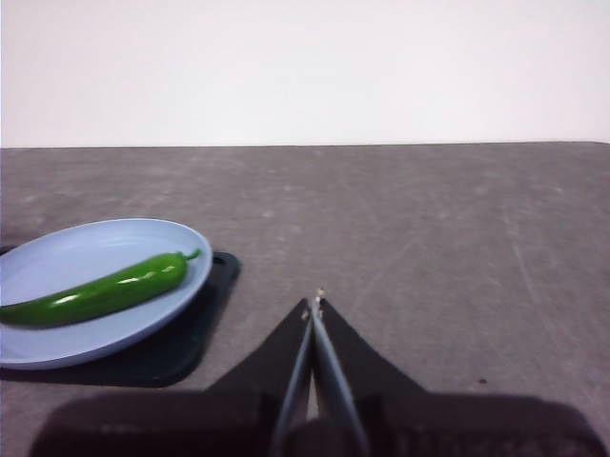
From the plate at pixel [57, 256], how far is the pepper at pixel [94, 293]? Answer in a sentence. I get 11.7 cm.
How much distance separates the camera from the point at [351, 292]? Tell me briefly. Roughly 37.7 cm from the viewpoint.
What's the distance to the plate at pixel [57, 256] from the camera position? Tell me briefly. 41.9 cm or so.
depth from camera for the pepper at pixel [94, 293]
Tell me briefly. Roughly 33.4 cm from the viewpoint.
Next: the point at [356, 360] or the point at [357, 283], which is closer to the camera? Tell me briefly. The point at [356, 360], it seems.
